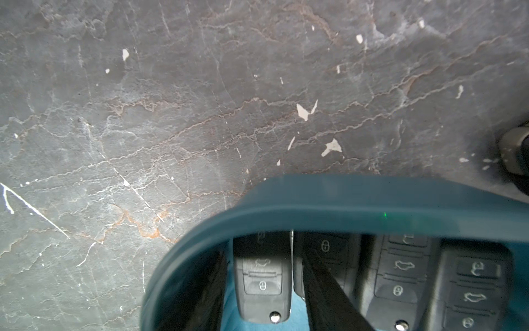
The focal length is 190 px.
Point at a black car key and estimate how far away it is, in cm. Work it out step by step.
Pixel: (254, 294)
Endpoints: (235, 279), (291, 277)
Apparent span = √((291 - 235)² + (279 - 277)²) = 56 px
Real span ≈ 2.7 cm
Depth = focal length × real span / apparent span = 190 × 2.7 / 56 = 9.2 cm
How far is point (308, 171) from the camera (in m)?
0.108
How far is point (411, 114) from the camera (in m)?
0.095
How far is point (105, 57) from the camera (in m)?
0.113
